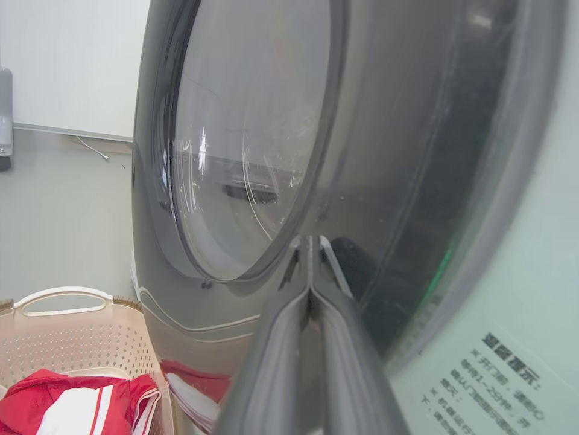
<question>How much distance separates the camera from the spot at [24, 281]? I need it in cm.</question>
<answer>Depth: 55.3 cm.</answer>
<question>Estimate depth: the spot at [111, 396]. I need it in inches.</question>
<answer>Its depth is about 12.4 in.</answer>
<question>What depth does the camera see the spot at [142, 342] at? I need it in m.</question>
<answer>0.399 m.</answer>
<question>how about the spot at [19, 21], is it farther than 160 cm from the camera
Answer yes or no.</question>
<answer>No.</answer>
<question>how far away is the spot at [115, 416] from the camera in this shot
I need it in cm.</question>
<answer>29.0 cm.</answer>
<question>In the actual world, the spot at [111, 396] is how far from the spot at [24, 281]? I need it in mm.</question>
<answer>The distance is about 394 mm.</answer>
